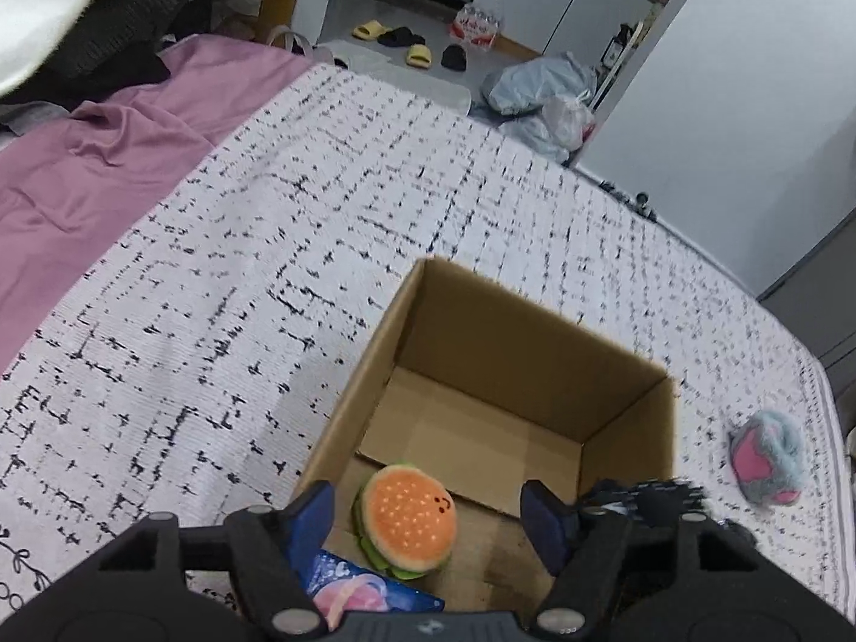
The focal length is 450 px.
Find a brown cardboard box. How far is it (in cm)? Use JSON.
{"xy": [473, 385], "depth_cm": 28.2}
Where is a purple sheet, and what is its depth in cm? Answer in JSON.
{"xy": [123, 166], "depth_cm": 31.5}
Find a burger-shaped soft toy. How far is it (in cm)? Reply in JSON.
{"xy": [403, 508], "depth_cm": 21.5}
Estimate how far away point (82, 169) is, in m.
0.29
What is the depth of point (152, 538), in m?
0.08
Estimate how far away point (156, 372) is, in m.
0.23
